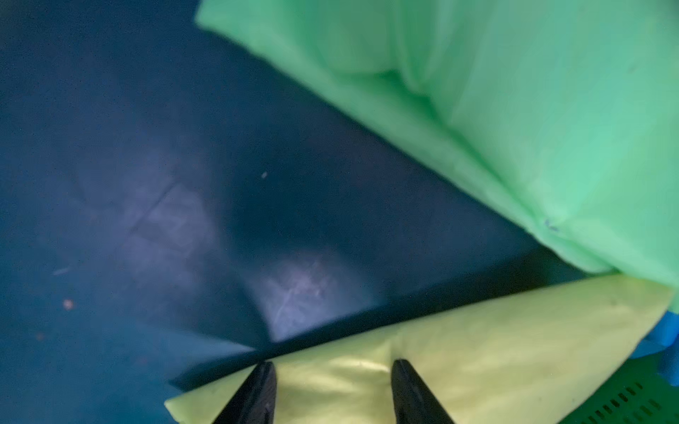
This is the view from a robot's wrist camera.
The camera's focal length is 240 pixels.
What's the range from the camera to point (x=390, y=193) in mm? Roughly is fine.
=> around 74 millimetres
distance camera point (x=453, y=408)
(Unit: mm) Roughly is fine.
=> around 104 millimetres
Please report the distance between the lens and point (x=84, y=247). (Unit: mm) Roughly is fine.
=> around 65 millimetres
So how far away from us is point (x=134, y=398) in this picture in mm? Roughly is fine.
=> around 98 millimetres
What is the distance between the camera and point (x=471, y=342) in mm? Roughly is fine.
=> around 94 millimetres
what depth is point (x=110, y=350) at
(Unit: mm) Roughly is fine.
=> around 84 millimetres
